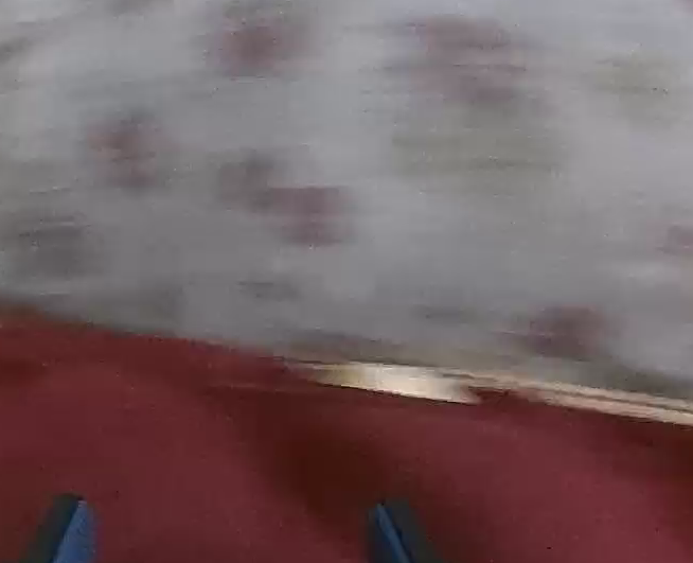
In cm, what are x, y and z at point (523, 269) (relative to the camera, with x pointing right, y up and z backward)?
(5.6, 0.4, -20.1)

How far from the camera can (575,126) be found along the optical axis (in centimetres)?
18.4

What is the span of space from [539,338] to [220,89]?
131mm

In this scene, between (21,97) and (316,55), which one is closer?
(316,55)

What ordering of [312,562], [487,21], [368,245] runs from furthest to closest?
[368,245] → [487,21] → [312,562]

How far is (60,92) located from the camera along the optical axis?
0.21m

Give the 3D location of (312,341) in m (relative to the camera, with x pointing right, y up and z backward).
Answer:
(-0.012, -0.021, -0.227)

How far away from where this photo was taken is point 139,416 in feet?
0.62

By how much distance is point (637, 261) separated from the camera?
0.629 feet

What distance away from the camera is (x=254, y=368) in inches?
8.51

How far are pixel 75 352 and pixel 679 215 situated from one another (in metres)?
0.21

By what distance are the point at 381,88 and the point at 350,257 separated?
55 mm

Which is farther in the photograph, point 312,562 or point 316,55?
point 316,55

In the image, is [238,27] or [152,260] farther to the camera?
[152,260]

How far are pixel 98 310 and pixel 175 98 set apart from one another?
3.56 inches

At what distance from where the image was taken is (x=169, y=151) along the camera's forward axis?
8.26 inches

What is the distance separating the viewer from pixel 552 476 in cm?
18.1

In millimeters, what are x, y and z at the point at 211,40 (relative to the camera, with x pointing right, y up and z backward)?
(-41, 78, -197)

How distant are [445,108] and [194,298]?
110 millimetres

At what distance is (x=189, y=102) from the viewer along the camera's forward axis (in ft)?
0.67

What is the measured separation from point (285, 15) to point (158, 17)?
43mm

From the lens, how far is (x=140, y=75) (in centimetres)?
20.4

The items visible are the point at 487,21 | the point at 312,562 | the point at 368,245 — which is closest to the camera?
the point at 312,562
